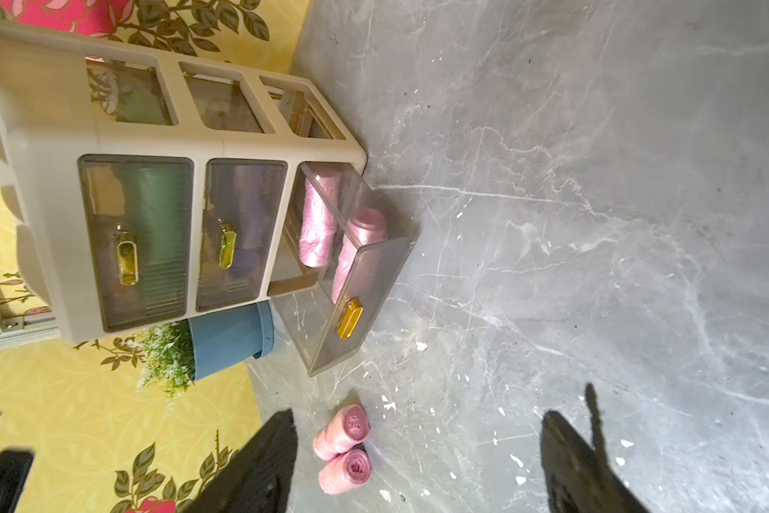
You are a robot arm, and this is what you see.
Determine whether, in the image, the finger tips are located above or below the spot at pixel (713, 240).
Below
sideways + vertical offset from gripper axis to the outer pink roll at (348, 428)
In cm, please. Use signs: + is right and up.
(-7.2, -29.2)
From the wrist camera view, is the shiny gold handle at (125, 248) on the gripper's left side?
Yes
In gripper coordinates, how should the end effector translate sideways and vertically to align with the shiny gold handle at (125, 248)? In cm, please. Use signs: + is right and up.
(-23.1, -4.9)
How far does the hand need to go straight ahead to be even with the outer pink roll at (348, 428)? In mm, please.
209
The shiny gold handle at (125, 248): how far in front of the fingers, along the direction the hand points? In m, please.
0.181
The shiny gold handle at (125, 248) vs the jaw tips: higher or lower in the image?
Higher
